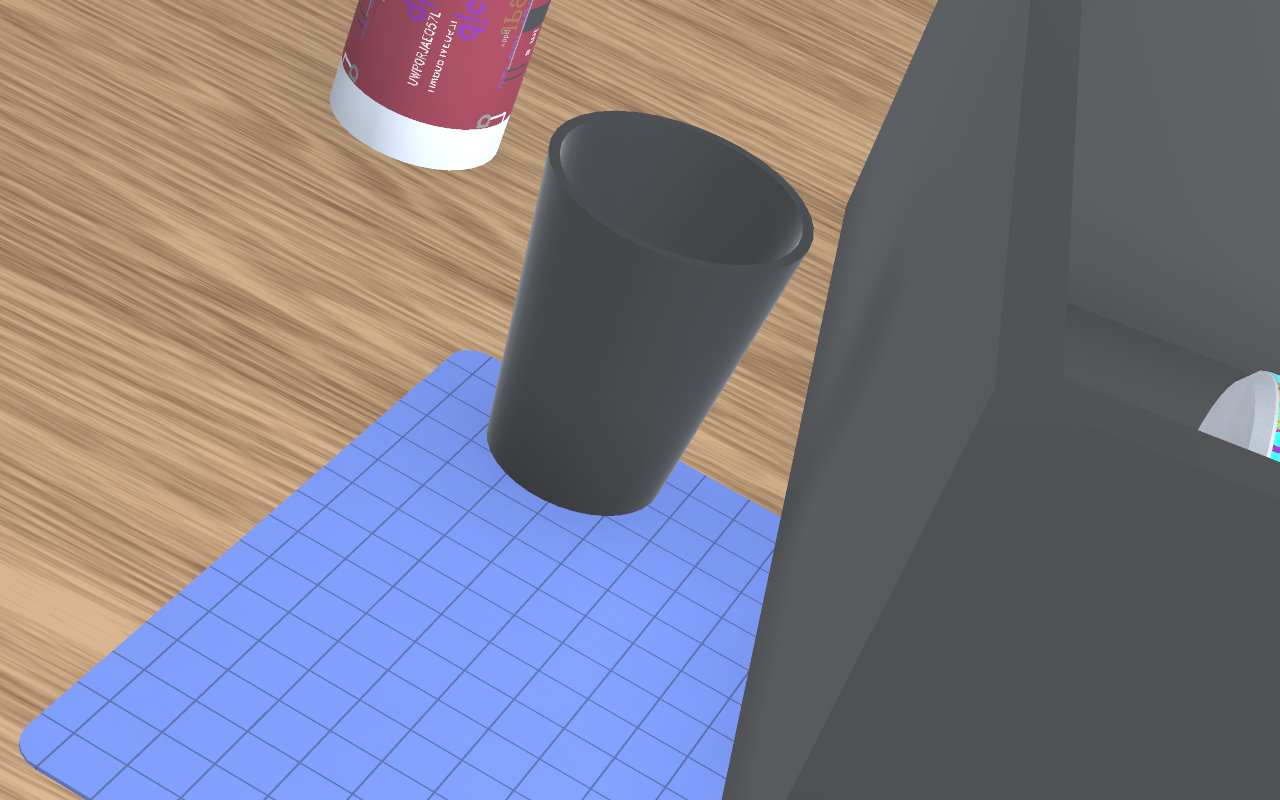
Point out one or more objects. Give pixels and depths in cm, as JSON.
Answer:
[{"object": "cup", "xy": [634, 306], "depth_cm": 64.0}]

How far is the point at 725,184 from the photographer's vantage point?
2.259 feet

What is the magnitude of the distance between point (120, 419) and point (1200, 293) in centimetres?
37.4

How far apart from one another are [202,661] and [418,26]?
253mm

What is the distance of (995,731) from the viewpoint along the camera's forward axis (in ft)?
1.64

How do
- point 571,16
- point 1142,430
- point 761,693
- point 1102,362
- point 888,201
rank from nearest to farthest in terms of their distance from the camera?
1. point 1142,430
2. point 761,693
3. point 888,201
4. point 1102,362
5. point 571,16

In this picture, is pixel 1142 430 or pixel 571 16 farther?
pixel 571 16

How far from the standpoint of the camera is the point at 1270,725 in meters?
0.49

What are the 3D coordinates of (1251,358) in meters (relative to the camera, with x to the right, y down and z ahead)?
(0.202, -0.014, 0.864)

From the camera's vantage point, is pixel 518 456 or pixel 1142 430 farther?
pixel 518 456

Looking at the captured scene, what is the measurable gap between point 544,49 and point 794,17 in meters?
0.13

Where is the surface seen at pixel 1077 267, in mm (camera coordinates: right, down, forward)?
(143, -43, 857)

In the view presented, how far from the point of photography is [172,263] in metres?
0.72

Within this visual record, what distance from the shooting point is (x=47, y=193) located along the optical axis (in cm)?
72.3

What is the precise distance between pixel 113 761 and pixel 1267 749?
24.0 centimetres

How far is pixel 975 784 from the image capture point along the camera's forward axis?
1.667 ft

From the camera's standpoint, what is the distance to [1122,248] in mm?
851

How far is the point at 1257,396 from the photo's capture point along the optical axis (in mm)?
703
